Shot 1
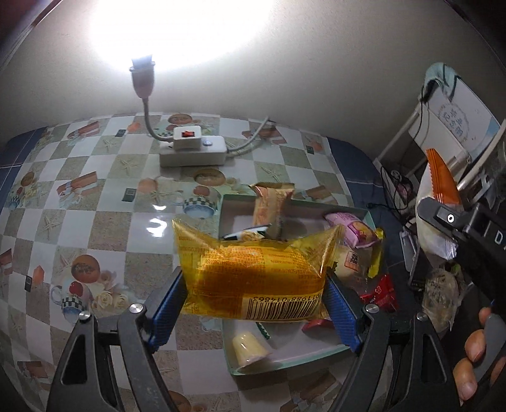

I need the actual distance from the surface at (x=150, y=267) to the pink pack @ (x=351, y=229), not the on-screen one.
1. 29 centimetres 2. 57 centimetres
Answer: 1
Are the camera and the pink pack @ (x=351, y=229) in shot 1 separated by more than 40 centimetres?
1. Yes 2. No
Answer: 2
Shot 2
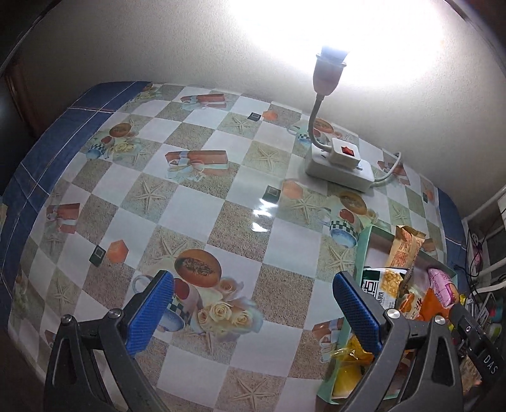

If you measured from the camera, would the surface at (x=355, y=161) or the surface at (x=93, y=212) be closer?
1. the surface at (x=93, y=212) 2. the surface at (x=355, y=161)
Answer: 1
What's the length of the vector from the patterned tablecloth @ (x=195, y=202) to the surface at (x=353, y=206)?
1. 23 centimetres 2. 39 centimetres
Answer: 1
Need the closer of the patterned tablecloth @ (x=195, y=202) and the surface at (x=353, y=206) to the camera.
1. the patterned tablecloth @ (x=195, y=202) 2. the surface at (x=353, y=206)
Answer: 1
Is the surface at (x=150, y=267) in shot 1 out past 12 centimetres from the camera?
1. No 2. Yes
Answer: 2
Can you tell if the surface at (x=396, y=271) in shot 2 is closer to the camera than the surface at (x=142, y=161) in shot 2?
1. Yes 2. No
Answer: 1
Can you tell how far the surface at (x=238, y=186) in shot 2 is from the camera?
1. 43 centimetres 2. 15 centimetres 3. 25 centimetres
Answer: 3
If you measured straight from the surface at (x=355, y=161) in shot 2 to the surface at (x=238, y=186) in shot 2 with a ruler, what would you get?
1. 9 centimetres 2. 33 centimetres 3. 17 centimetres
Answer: 3
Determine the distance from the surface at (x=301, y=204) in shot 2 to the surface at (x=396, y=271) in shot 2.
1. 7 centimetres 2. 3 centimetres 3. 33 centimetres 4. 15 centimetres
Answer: 4
